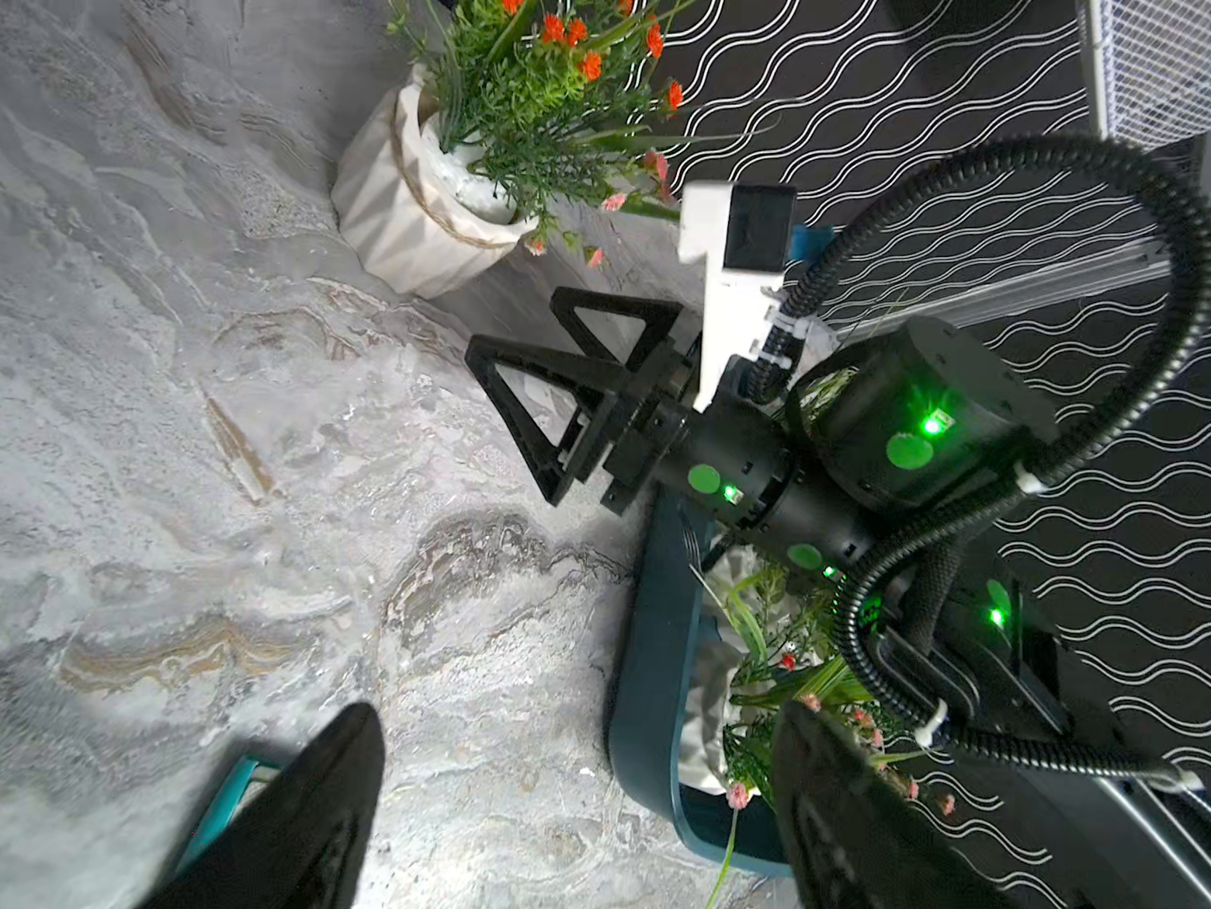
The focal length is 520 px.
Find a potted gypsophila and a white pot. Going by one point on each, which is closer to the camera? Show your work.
Potted gypsophila: pixel (511, 124), depth ≈ 22.4 cm
White pot: pixel (418, 238), depth ≈ 25.8 cm
Depths: 22.4 < 25.8
Closer to the camera: potted gypsophila
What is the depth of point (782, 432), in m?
0.242
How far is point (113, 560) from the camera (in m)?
0.202
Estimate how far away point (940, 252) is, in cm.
68.2
